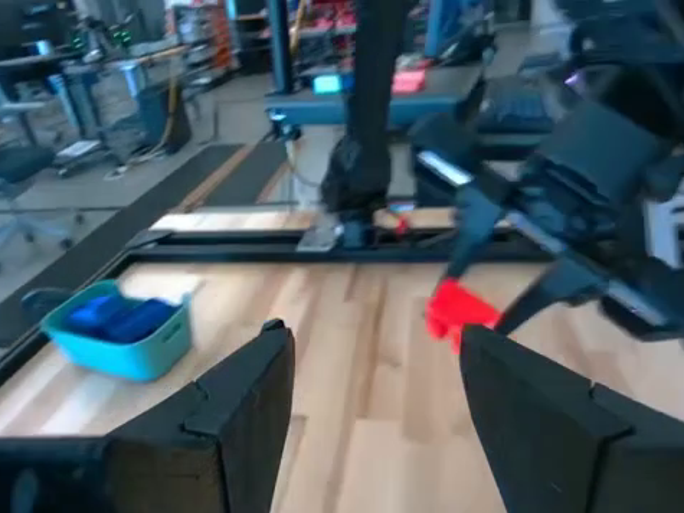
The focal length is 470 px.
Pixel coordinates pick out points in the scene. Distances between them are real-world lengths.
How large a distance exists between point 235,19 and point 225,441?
5587mm

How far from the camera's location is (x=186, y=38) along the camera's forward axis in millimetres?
4636

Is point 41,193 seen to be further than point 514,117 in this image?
Yes

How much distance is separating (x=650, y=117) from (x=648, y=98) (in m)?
0.010

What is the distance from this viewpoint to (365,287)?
0.616m

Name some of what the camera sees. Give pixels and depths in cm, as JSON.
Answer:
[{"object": "held block", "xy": [458, 310], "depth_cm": 26.4}]

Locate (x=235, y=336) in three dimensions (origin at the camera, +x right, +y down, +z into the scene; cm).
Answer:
(-12.6, 9.5, 54.9)

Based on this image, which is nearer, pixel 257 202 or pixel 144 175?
pixel 257 202

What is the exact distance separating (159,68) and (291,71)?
390.7 centimetres

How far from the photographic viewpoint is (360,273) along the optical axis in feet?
2.118

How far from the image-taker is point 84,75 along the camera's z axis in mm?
3936

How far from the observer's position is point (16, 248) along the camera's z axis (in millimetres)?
2825

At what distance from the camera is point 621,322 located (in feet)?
0.929

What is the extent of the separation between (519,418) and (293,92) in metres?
1.077

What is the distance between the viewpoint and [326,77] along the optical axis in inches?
40.14

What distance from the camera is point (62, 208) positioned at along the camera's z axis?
129.51 inches

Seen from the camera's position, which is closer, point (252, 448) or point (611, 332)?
point (252, 448)

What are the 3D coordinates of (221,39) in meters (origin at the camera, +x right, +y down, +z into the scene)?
(-1.282, -2.291, 4.917)
